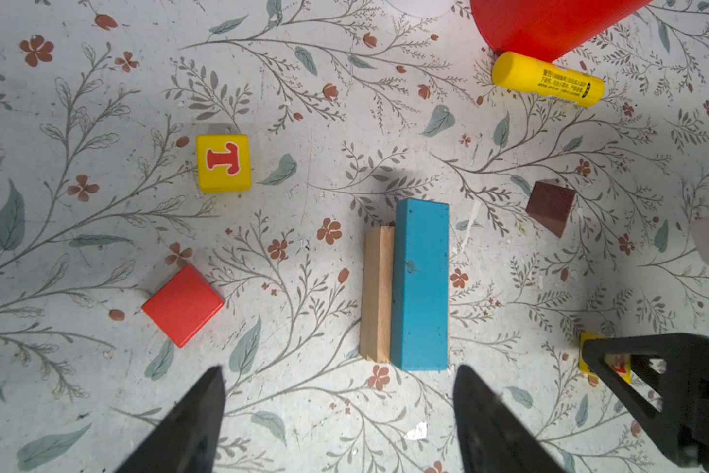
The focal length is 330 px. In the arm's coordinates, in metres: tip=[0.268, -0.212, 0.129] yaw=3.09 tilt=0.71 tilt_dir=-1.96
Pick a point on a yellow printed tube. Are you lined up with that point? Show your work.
Yellow printed tube: pixel (524, 73)
Going straight down, the gripper lands at: (282, 323)
Error right in the picture ≈ 0.182 m
Error up in the picture ≈ 0.173 m
Picture right, in the arm's axes = (cos(yaw), sin(yaw)) = (cos(3.09), sin(3.09)) = (-0.999, 0.052)
Picture up, in the arm's axes = (-sin(yaw), cos(yaw)) = (-0.052, -0.999)
Move = error right · picture right + error up · picture up = 0.182 · (-0.999, 0.052) + 0.173 · (-0.052, -0.999) = (-0.191, -0.163) m
Target = tip + move = (0.268, -0.212) + (-0.191, -0.163) = (0.077, -0.375) m
Length of the move = √((-0.191)² + (-0.163)²) = 0.251 m
Lined up (within 0.02 m)? 0.251 ≥ 0.02, so no
